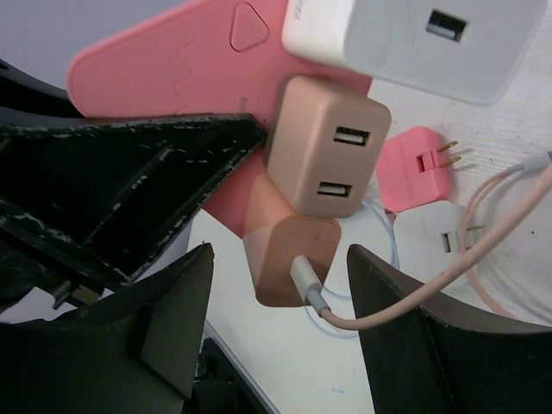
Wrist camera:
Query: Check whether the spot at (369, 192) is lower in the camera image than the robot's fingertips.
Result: no
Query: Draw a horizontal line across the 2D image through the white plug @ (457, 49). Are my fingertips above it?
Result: no
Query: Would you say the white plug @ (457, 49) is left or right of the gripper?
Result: right
